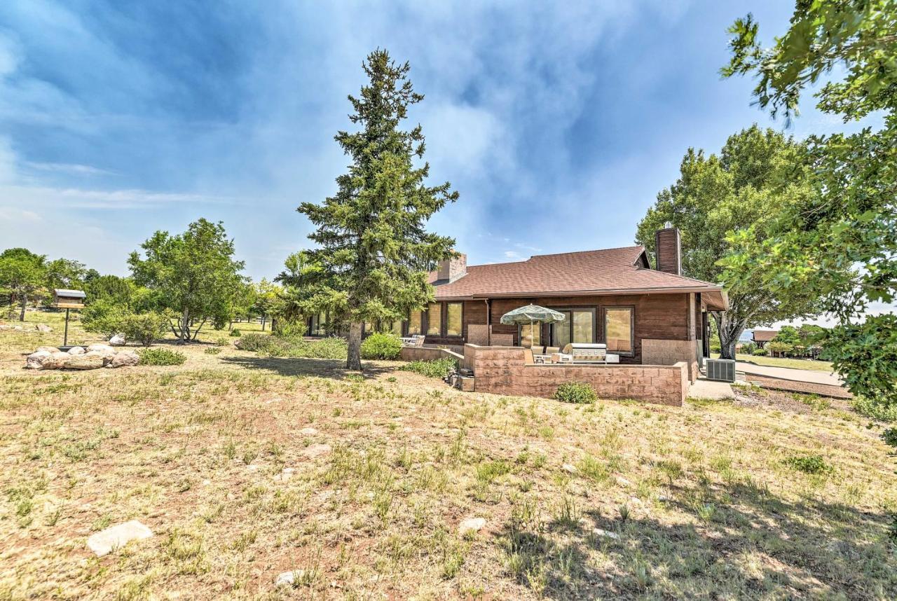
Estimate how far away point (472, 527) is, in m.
3.262
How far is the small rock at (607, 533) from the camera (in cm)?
322.5
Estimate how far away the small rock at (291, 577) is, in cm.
246.5
